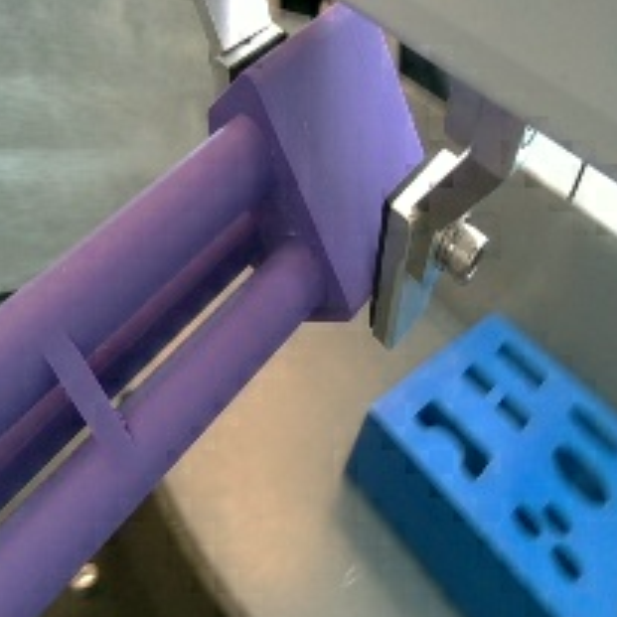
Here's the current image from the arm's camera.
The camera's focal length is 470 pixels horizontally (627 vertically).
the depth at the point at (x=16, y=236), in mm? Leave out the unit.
342
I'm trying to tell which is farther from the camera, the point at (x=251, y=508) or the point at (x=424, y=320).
point at (x=424, y=320)
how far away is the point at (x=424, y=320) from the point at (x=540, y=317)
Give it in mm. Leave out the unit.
121
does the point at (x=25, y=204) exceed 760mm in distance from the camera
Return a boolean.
false
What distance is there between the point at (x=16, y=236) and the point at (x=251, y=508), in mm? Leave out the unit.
232
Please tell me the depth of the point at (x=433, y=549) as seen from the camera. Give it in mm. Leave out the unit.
297
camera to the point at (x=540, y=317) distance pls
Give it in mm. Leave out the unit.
497
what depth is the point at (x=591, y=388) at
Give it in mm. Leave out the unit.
472
